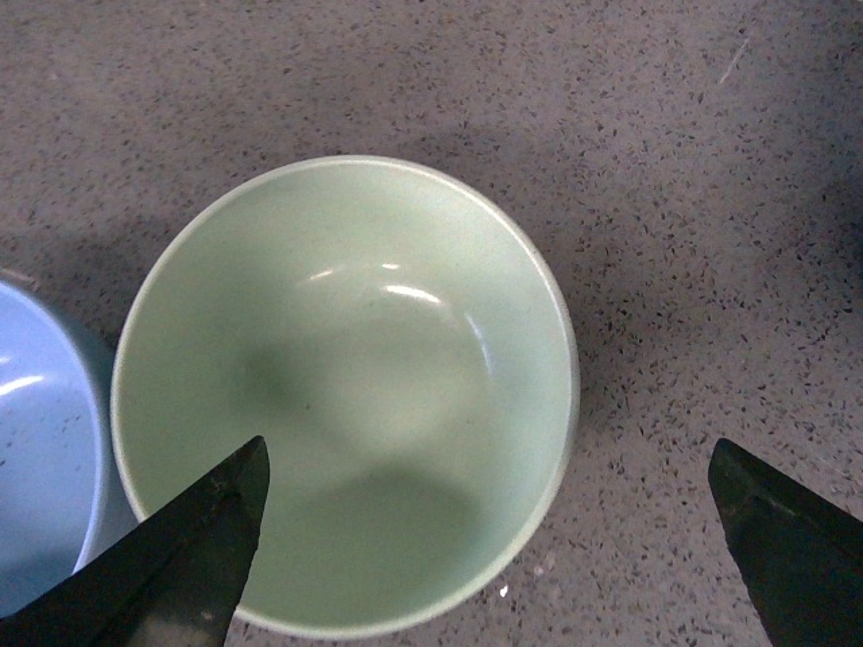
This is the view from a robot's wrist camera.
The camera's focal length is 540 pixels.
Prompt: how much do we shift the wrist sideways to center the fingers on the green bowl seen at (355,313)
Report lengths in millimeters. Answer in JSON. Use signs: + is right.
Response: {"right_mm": -36}

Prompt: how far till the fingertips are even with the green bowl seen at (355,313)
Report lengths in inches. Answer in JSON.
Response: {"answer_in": 4}

